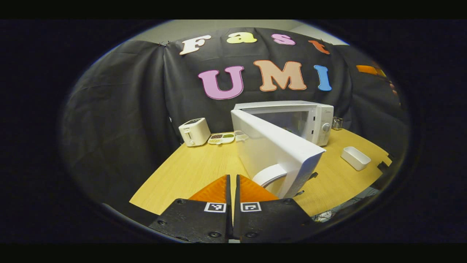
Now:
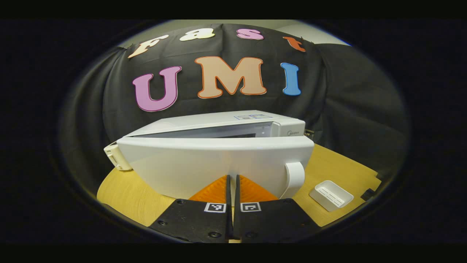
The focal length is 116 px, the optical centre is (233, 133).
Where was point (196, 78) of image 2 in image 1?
[256, 76]
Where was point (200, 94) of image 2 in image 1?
[261, 88]
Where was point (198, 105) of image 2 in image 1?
[259, 95]
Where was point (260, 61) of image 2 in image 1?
[300, 64]
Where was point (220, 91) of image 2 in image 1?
[275, 86]
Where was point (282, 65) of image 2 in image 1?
[315, 67]
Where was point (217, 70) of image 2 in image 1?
[271, 71]
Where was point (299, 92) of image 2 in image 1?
[330, 88]
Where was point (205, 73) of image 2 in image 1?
[263, 73]
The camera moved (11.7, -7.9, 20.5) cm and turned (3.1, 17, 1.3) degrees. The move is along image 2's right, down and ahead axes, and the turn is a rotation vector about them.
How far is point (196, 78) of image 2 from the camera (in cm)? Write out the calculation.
Same point in image 1: (256, 76)
Lens distortion: too large to triangulate
Depth by eye ≈ 48.3 cm
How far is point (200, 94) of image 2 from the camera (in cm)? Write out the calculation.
Same point in image 1: (261, 88)
Lens distortion: too large to triangulate
Depth by eye ≈ 51.7 cm
